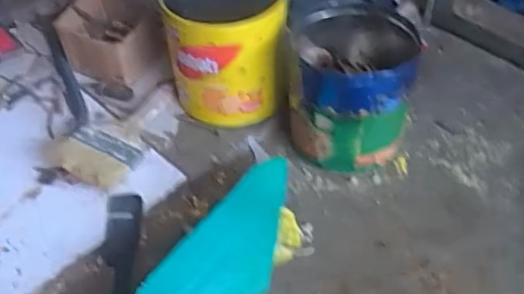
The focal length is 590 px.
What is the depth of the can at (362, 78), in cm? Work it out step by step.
Endpoints: (353, 5), (353, 172)
Physical size ≈ 20.8 cm
Size in the image = 172 − 5 = 167 px
Distance from the camera = focal length × physical size / size in the image = 590 × 20.8 / 167 = 73.5 cm
